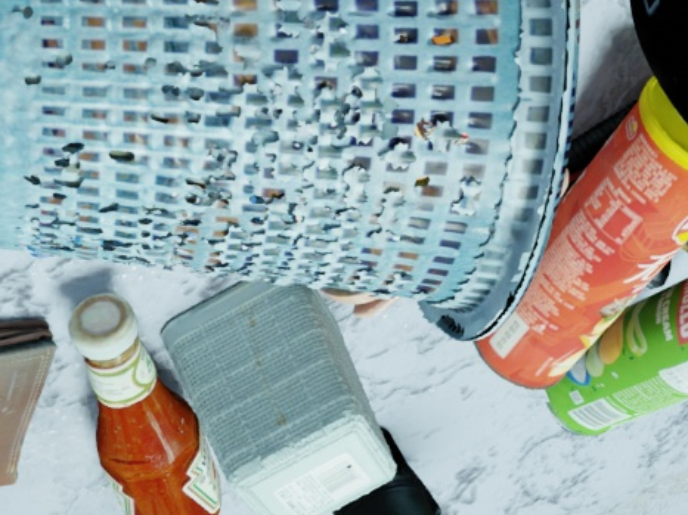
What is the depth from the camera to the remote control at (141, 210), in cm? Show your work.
Opposite edges: (26, 182), (292, 204)
Actual size parallel to the image plane ≈ 13.0 cm
Size in pixels = √((292 − 26)² + (204 − 182)²) = 267 px
Focal length ≈ 1350 px
Distance from the camera = focal length × actual size / size in pixels = 1350 × 13.0 / 267 = 65.7 cm
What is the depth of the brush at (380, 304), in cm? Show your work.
Opposite edges: (345, 304), (574, 176)
Actual size parallel to the image plane ≈ 14.0 cm
Size in pixels = √((574 − 345)² + (304 − 176)²) = 262 px
Distance from the camera = focal length × actual size / size in pixels = 1350 × 14.0 / 262 = 72.1 cm
